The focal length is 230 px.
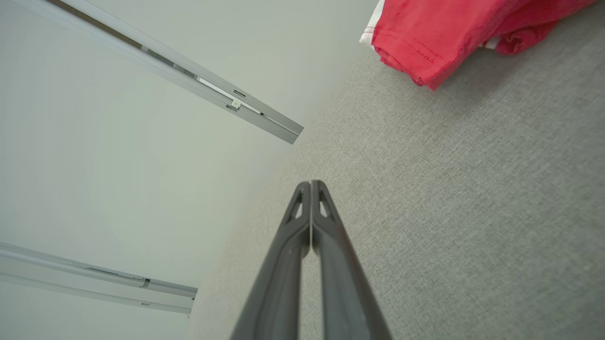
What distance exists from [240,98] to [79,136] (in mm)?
526

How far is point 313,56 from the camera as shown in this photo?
26.25 inches

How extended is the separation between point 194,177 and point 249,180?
0.195 metres

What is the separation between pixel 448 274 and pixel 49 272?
1559 millimetres

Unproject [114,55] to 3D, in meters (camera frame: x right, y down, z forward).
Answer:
(-0.502, -0.307, 0.605)

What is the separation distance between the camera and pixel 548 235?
0.112 metres

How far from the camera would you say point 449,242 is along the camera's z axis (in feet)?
0.488

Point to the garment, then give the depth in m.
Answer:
(440, 33), 0.153 m

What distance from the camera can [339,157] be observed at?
0.932ft

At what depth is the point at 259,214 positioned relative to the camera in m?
0.438

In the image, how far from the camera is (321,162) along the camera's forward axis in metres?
0.316

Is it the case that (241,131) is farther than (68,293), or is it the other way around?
(68,293)

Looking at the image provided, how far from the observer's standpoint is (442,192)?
164mm

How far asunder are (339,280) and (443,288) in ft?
0.392

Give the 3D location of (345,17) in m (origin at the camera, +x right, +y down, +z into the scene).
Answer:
(0.116, -0.409, 0.619)

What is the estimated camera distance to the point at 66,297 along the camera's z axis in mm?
1007

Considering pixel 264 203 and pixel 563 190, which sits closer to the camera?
pixel 563 190

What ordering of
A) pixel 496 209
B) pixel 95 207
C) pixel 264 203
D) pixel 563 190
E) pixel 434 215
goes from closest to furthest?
pixel 563 190
pixel 496 209
pixel 434 215
pixel 264 203
pixel 95 207
